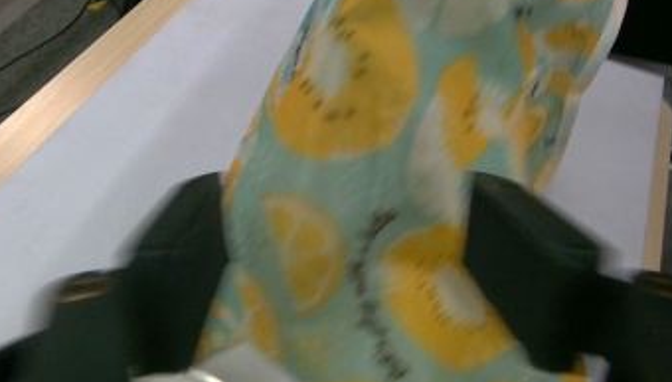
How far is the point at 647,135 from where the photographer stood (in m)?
0.418

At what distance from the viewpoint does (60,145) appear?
1.203 feet

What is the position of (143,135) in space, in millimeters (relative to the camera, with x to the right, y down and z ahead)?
(-177, -51, 379)

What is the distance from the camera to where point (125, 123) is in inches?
15.11

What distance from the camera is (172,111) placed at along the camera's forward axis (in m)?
0.395

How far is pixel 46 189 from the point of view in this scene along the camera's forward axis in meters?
0.345

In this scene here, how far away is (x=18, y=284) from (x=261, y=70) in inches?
11.03

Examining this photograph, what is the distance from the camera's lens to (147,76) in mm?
413

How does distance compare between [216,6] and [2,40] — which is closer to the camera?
[216,6]

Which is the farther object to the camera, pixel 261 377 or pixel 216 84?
pixel 216 84

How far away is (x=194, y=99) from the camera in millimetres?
403

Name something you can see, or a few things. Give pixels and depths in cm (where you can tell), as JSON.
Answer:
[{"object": "white desk", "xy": [113, 125], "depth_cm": 38.1}, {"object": "fruit-print cloth", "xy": [380, 137]}]

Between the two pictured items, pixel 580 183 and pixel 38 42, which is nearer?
pixel 580 183

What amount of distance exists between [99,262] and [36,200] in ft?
0.277

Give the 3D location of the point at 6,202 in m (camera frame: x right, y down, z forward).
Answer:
(-0.274, 0.010, 0.336)

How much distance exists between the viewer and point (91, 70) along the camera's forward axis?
1.413 feet

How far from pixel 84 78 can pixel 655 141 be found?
56.5 cm

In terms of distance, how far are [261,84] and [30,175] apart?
0.729 ft
